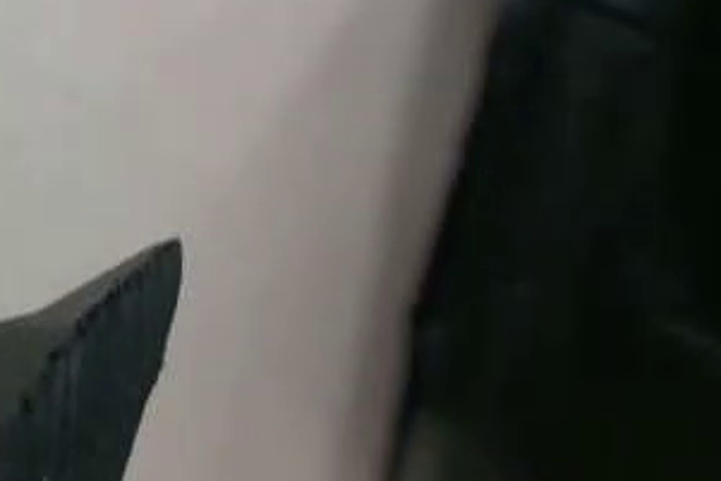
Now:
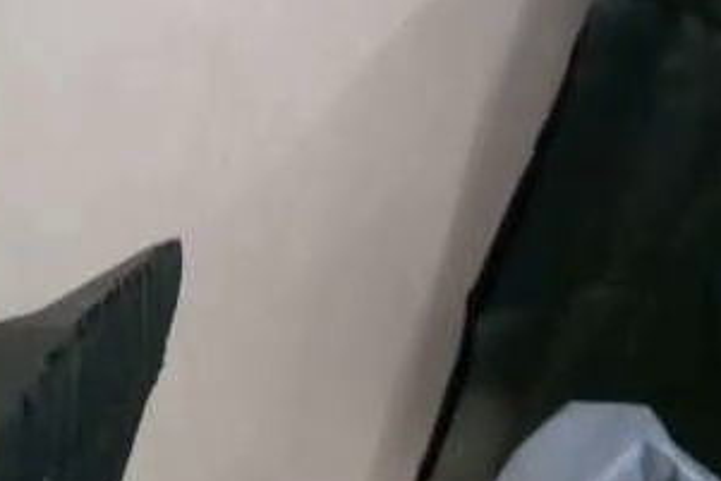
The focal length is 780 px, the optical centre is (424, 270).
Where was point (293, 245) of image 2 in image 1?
[221, 295]
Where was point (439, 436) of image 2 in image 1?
[391, 455]
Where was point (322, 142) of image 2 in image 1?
[241, 186]
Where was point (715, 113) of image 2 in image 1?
[612, 97]
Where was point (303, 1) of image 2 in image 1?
[210, 47]
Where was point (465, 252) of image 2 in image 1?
[392, 272]
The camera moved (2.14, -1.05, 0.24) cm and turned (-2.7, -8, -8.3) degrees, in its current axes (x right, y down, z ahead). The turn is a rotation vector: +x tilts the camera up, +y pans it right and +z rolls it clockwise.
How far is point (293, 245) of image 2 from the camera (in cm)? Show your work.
Match in image 1: (221, 295)
Lens distortion: small
With the camera's turn undone = (221, 295) rotated by (2.7, 8, 8.3) degrees = (335, 237)
Shift in x = 335 - 293 = 42 px
Pixels from centre = 335 - 424 = -89 px
Depth = (focal length * move right - pixels from centre * move ahead) / shift = (780 * 2.14 - (-89) * 0.24) / 42 = (1669.2 - (-21.36)) / 42 = 1690.56 / 42 = 40.3 cm
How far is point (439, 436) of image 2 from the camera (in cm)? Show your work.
Match in image 1: (391, 455)
Lens distortion: small, but non-square pixels can throw off triangulation
Depth ≈ 38.3 cm
